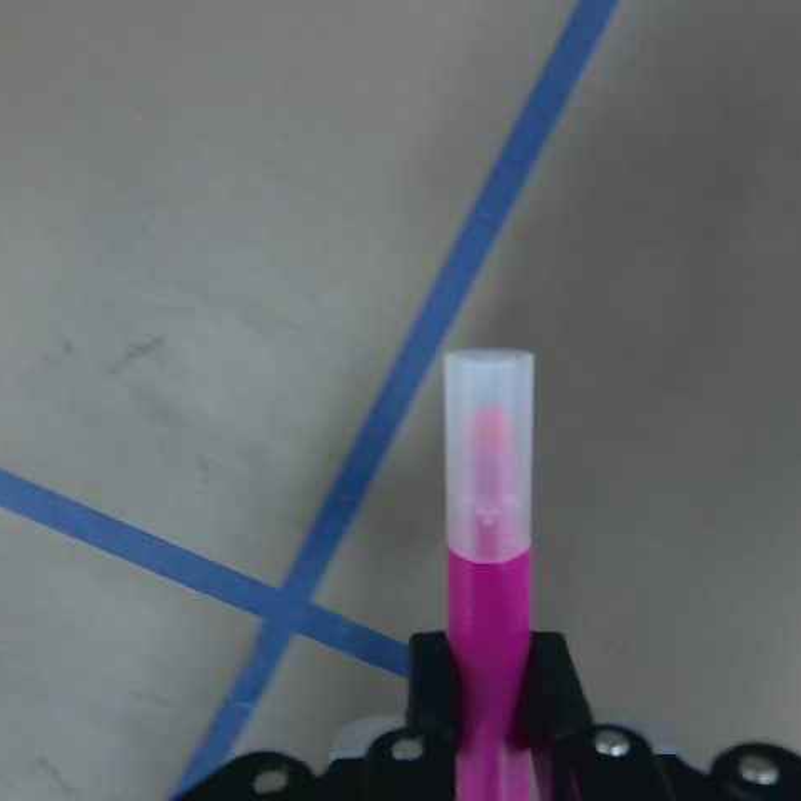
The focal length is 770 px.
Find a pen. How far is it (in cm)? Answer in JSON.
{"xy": [486, 382], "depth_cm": 14.0}
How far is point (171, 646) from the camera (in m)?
0.23
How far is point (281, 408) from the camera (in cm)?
22.0
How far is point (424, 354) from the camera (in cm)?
22.1
